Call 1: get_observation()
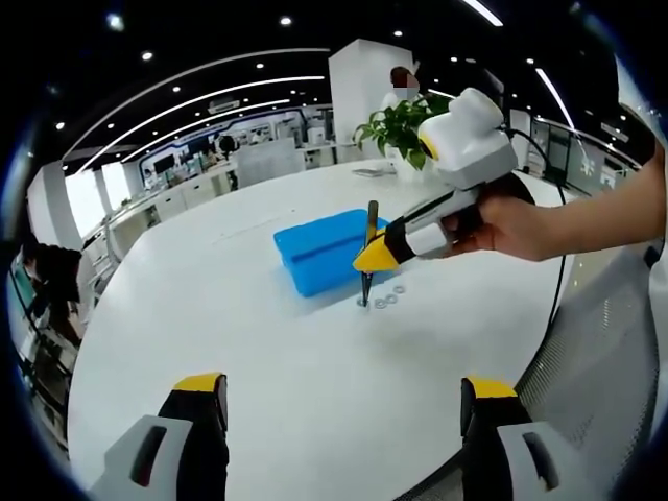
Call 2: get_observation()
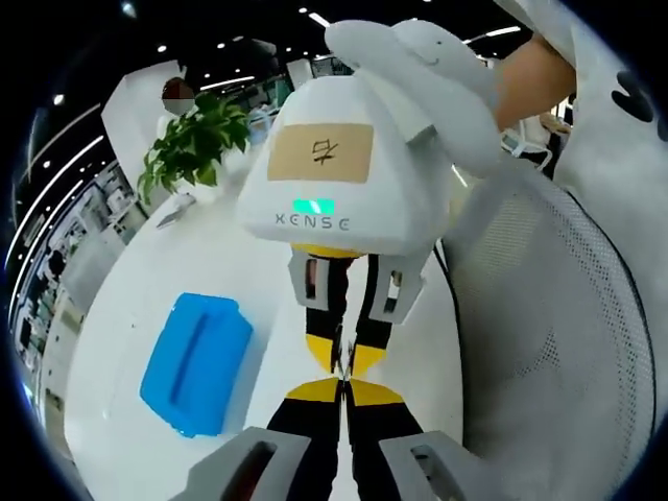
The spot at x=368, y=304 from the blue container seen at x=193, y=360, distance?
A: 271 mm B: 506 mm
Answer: A
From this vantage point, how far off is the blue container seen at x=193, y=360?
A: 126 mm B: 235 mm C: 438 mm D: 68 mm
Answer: B
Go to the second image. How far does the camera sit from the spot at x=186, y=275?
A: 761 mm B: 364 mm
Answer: B
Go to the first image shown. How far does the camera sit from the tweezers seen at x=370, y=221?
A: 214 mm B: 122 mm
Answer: A
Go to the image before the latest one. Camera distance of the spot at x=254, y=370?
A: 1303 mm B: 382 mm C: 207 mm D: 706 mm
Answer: C
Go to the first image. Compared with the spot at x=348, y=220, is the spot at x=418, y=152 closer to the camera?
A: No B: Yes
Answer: A
